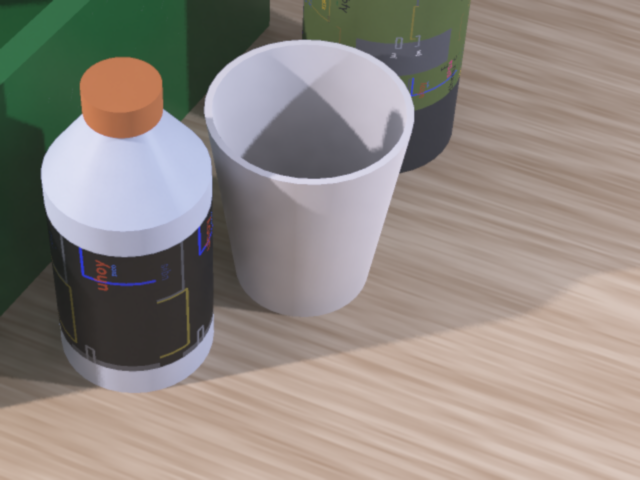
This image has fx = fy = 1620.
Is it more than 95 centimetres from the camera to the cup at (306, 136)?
No
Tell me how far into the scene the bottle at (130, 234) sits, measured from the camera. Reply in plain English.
The bottle at (130, 234) sits 60.8 centimetres from the camera.
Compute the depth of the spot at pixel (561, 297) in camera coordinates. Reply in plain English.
The camera sees the spot at pixel (561, 297) at a depth of 72.6 centimetres.
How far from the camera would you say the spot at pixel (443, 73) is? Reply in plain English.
The distance between the lens and the spot at pixel (443, 73) is 73.9 centimetres.
